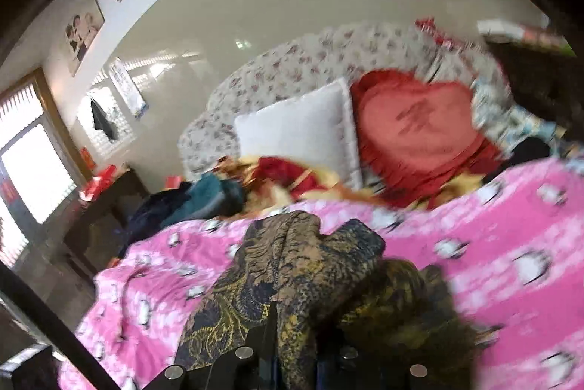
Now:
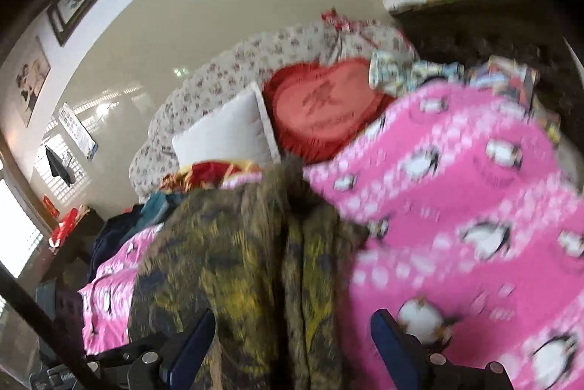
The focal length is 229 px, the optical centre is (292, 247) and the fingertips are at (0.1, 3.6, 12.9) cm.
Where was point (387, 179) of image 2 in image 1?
[498, 268]
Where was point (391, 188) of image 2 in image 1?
[501, 283]
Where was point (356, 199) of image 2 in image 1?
[462, 278]
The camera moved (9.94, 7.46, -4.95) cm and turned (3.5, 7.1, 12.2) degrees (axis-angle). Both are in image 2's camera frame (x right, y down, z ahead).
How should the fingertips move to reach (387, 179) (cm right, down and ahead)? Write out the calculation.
Same point in image 1: (498, 268)
Lens distortion: too large to triangulate
Depth: about 26.9 cm
Right of the camera: about 12.4 cm
Down from the camera: about -8.7 cm
Offset = (right, down, depth) - fingertips = (12.4, -8.7, 26.9) - (0.1, 3.6, 12.9) = (12.3, -12.3, 14.0) cm
Would the fingertips close on that exact spot? no
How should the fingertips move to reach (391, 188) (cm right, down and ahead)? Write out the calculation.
Same point in image 1: (501, 283)
Lens distortion: too large to triangulate
Depth: about 25.1 cm
Right of the camera: about 11.9 cm
Down from the camera: about -7.0 cm
Offset = (right, down, depth) - fingertips = (11.9, -7.0, 25.1) - (0.1, 3.6, 12.9) = (11.8, -10.6, 12.2) cm
Would the fingertips close on that exact spot? no
